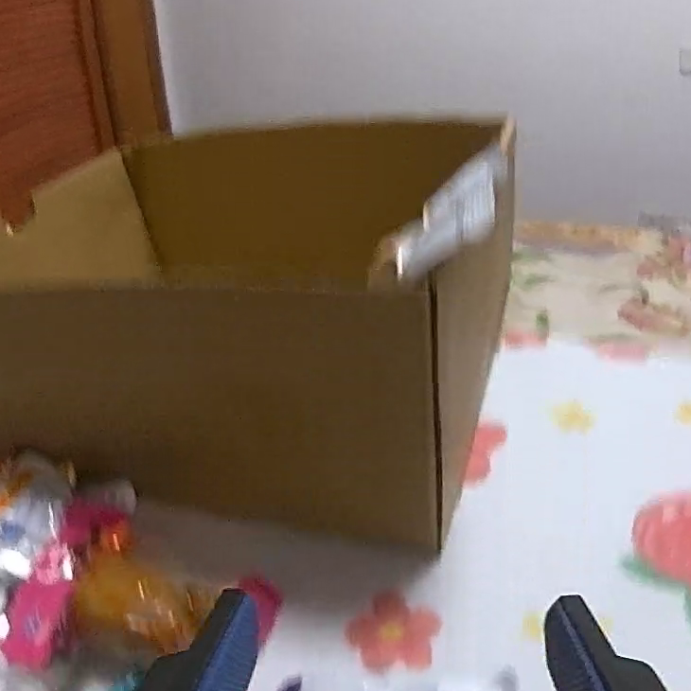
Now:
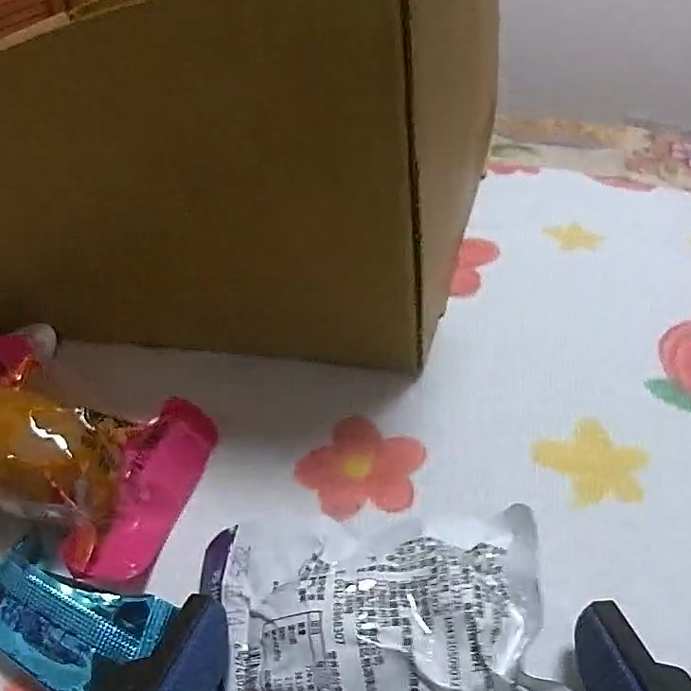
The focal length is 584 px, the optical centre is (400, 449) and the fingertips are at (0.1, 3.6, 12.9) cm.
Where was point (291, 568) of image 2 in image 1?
out of view
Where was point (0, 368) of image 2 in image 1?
[95, 528]
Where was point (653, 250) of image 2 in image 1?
[639, 425]
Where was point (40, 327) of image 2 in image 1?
[120, 484]
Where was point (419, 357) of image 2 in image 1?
[439, 543]
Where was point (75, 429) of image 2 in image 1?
[177, 603]
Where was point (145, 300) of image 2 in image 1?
[216, 483]
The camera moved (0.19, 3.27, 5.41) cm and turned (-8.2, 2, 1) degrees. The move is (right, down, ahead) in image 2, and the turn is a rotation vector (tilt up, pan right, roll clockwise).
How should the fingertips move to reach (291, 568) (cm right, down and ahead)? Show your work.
In image 1: out of view, so can't triangulate
Depth ≈ 12.7 cm
Right of the camera = (x − centre x) × depth / focal length = (291 − 400) × 12.7 / 584 = -2.4 cm
Down from the camera = (y − centre y) × depth / focal length = (568 − 449) × 12.7 / 584 = 2.6 cm
Offset = (right, down, depth) − fingertips = (-2.4, 2.6, 12.7) − (0.1, 3.6, 12.9) = (-2.5, -1.0, -0.2) cm
Would the fingertips close on that exact spot? maybe
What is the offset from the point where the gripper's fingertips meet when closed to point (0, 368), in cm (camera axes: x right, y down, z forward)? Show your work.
In image 1: (95, 528)
Lens distortion: too large to triangulate
Depth ≈ 17.0 cm
Right of the camera ≈ -14.2 cm
Down from the camera ≈ -2.9 cm
Offset = (right, down, depth) − fingertips = (-14.2, -2.9, 17.0) − (0.1, 3.6, 12.9) = (-14.3, -6.5, 4.1) cm
Would the fingertips close on that exact spot? no
